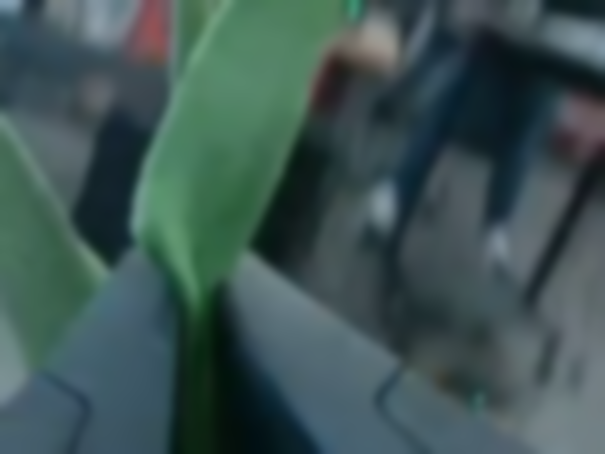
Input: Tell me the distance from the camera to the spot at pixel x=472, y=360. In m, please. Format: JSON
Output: {"result_m": 3.18}
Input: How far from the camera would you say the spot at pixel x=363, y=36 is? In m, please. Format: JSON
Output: {"result_m": 2.61}
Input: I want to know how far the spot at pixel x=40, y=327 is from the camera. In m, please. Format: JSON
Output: {"result_m": 0.11}
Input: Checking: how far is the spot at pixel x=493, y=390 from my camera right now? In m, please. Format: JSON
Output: {"result_m": 3.04}
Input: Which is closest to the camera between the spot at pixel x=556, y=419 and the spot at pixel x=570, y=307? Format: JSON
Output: {"result": "spot at pixel x=556, y=419"}
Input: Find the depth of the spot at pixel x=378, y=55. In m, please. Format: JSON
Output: {"result_m": 2.55}
